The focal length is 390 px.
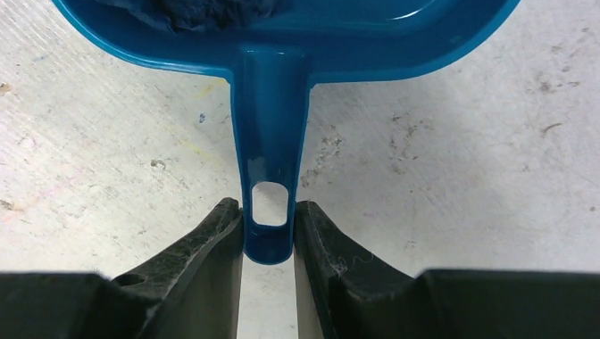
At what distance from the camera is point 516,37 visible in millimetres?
130

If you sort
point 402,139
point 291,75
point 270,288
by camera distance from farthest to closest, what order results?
point 270,288 → point 402,139 → point 291,75

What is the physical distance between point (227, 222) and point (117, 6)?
0.067 m

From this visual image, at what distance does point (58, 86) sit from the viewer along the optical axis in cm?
13.7

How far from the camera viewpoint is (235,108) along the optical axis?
104mm

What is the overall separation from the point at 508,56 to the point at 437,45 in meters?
0.050

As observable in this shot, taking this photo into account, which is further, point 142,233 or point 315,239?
point 142,233

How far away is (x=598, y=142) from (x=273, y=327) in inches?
7.52

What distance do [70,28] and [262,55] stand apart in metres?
0.074

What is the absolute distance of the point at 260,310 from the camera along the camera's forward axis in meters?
0.229

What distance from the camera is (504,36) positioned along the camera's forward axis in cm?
13.0

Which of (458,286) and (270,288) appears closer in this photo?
(458,286)

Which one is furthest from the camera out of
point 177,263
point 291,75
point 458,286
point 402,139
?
point 402,139

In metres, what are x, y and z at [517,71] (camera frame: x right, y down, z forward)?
(0.075, -0.034, 0.138)

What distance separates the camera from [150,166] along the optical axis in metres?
0.161

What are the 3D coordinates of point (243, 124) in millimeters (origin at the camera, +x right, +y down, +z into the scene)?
(-16, -13, 110)

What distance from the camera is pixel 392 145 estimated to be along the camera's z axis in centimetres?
15.7

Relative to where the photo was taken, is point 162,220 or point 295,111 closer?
point 295,111

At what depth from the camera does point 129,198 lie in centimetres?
17.2

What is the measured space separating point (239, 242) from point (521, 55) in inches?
4.46

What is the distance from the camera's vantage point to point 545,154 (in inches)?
6.33

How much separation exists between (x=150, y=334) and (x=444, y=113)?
130mm

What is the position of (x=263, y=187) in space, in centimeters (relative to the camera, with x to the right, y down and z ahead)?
(-1.3, 0.6, 13.8)
